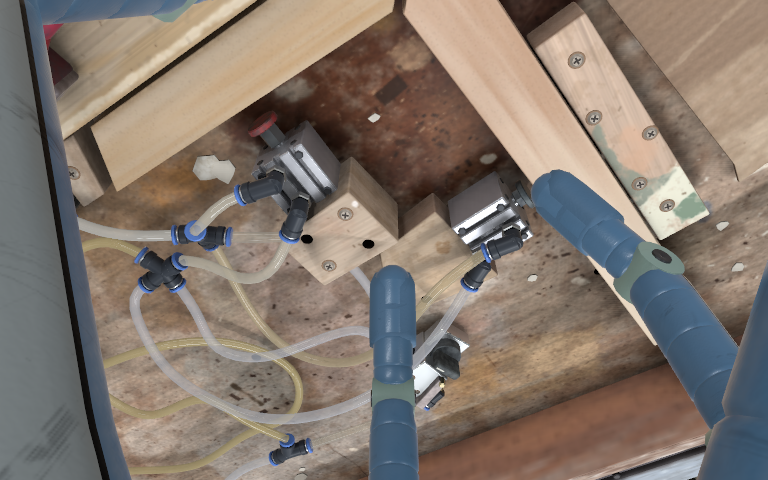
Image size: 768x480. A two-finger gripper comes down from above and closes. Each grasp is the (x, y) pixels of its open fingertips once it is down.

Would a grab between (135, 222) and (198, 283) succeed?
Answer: Yes

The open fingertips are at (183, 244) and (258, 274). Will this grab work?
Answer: No

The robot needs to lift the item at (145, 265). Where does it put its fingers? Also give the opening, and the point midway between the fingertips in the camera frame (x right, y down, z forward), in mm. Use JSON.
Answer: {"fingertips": [[130, 238], [206, 270]], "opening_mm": 65, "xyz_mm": [-177, 12, 502]}

